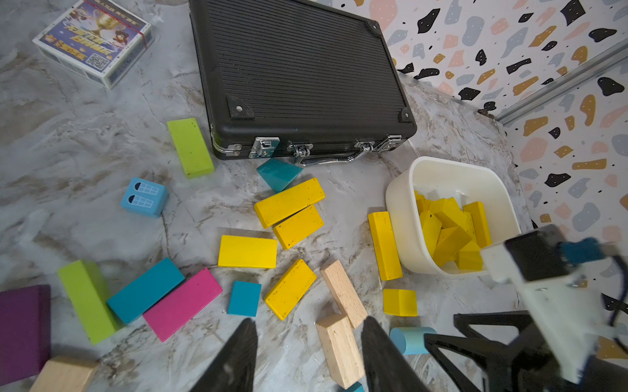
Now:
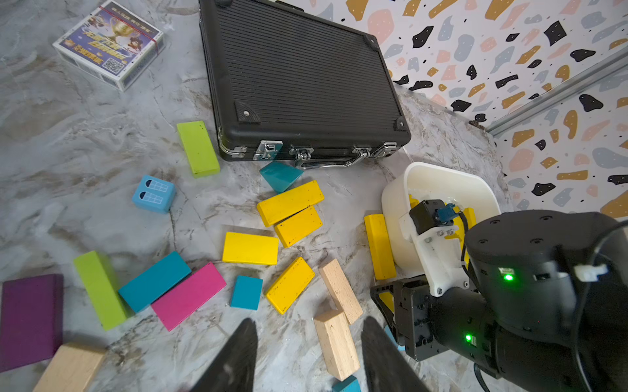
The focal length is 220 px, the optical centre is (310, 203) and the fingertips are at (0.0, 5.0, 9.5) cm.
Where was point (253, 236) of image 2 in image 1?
[251, 239]
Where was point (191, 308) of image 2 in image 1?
[186, 317]
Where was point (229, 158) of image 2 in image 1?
[223, 157]
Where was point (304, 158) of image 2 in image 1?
[303, 155]
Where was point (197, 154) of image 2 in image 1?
[190, 153]
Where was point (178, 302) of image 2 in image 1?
[172, 311]
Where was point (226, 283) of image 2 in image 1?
[223, 288]
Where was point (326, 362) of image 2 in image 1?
[330, 368]
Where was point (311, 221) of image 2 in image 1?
[311, 221]
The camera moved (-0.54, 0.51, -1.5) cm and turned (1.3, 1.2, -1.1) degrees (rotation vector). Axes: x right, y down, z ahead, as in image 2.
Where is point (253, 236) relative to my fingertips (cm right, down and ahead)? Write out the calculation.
In image 1: (251, 239)
Lens distortion: small
With the camera's turn undone = (251, 239) rotated by (-1.3, -1.2, 1.1) degrees = (245, 243)
Shift in x = 245 − 253 = -8 px, too small to triangulate
Estimated depth ≈ 25.3 cm
Right of the camera ≈ -6.5 cm
Down from the camera ≈ 3.6 cm
From the fingertips = (right, down, depth) − fingertips = (-6.5, 3.6, 25.3) − (0.0, 5.0, 9.5) = (-6.5, -1.4, 15.8) cm
Between the fingers? no
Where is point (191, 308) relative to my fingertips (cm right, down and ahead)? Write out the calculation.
In image 1: (186, 317)
Lens distortion: small
With the camera's turn undone = (186, 317) rotated by (-1.3, -1.2, 1.1) degrees = (176, 322)
Shift in x = 176 − 191 = -15 px
Pixels from centre = 176 − 310 = -134 px
Depth = (focal length × move right − pixels from centre × move ahead) ÷ shift = (220 × (-0.54) − (-134) × (-1.5)) ÷ (-15) = (-118.8 − 201) ÷ (-15) = -319.8 ÷ (-15) = 21.3 cm
Right of the camera ≈ -11.5 cm
Down from the camera ≈ 9.5 cm
From the fingertips = (right, down, depth) − fingertips = (-11.5, 9.5, 21.3) − (0.0, 5.0, 9.5) = (-11.5, 4.5, 11.8) cm
Between the fingers? no
